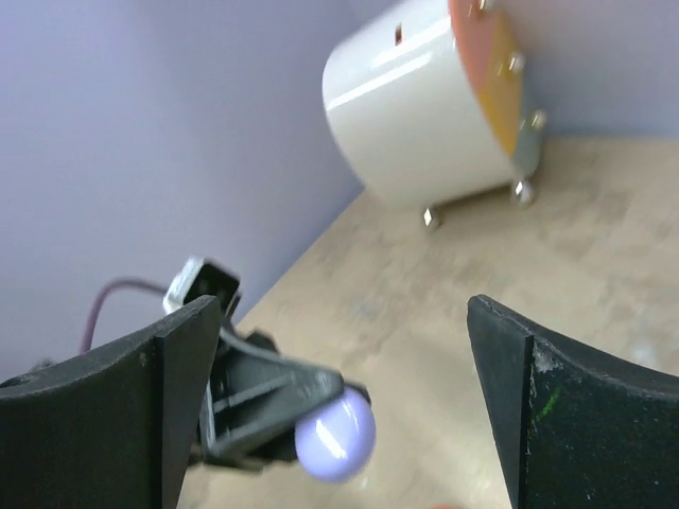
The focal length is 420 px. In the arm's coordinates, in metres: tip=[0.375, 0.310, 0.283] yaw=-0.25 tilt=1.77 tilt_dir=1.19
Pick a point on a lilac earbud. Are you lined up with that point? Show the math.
Lilac earbud: pixel (333, 437)
Where the gripper would land if lowered vertically: below the image
Error right in the image ≈ -0.060 m
Error up in the image ≈ 0.005 m
Image right, in the arm's axes = (cos(yaw), sin(yaw)) = (cos(-0.25), sin(-0.25)) = (0.969, -0.247)
Image up, in the arm's axes = (-sin(yaw), cos(yaw)) = (0.247, 0.969)
Move = error right × image right + error up × image up = -0.060 × (0.969, -0.247) + 0.005 × (0.247, 0.969) = (-0.057, 0.020) m
Target = tip + move = (0.375, 0.310) + (-0.057, 0.020) = (0.318, 0.330) m
Distance to move = √((-0.057)² + 0.020²) = 0.060 m
Lined up (within 0.02 m)? 0.060 ≥ 0.02, so no
